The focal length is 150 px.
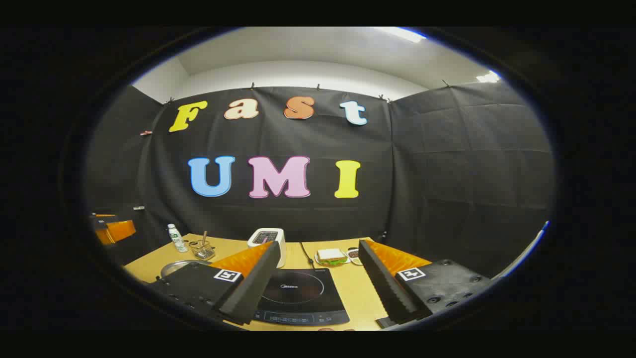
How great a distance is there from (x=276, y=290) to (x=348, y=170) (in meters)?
0.845

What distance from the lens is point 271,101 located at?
0.826 m

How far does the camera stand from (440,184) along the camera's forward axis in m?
0.658

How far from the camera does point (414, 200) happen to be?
0.849 meters

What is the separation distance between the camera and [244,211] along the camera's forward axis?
0.866 metres

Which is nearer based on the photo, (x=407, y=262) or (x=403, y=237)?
(x=407, y=262)

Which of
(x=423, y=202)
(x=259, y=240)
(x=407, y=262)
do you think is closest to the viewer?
(x=407, y=262)

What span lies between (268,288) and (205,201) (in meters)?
0.796

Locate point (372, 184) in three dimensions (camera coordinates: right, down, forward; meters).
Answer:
(0.374, -0.049, 0.998)

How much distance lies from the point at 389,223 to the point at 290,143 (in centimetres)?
93.8

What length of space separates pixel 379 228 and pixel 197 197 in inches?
53.80

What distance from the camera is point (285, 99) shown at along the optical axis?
32.92 inches

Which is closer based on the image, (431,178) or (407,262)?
(407,262)

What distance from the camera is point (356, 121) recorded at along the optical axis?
3.083 ft

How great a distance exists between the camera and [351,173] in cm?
95.5

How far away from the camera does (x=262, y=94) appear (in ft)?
2.633

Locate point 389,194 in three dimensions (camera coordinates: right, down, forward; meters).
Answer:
(0.535, 0.027, 1.039)

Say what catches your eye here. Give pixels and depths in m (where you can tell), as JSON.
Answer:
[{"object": "cable", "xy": [310, 260]}, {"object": "black induction cooktop", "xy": [298, 298], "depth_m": 0.322}]
